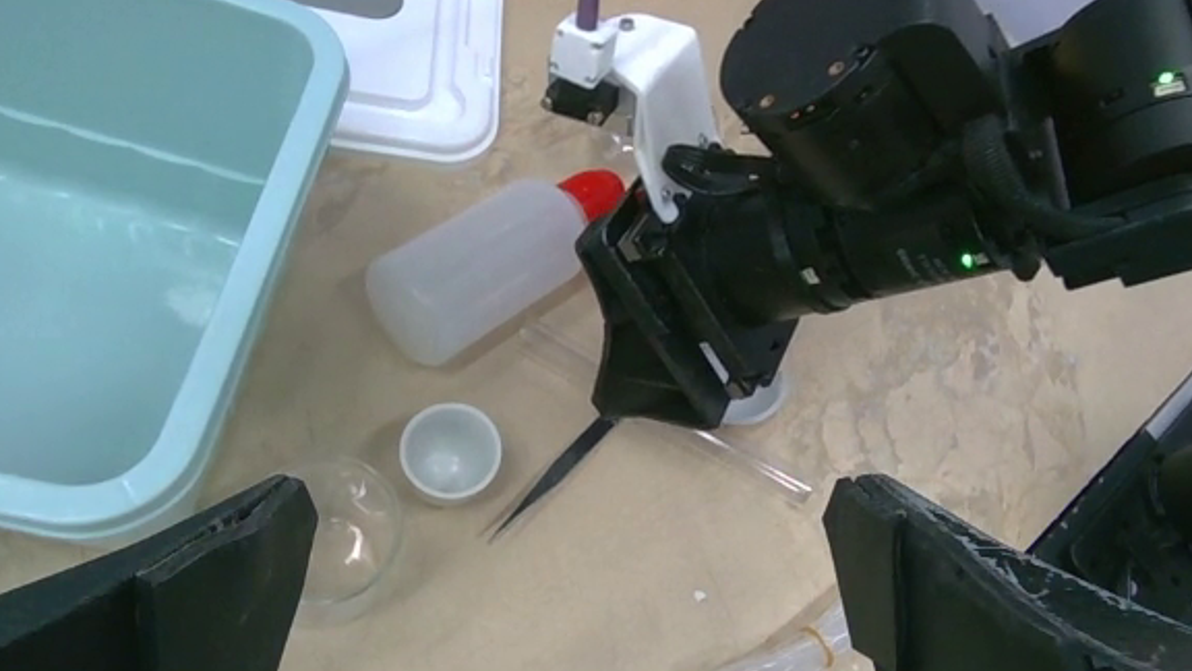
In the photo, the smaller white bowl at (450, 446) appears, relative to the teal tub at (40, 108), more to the right.
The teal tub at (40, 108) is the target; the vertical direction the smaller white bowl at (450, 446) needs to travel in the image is up.
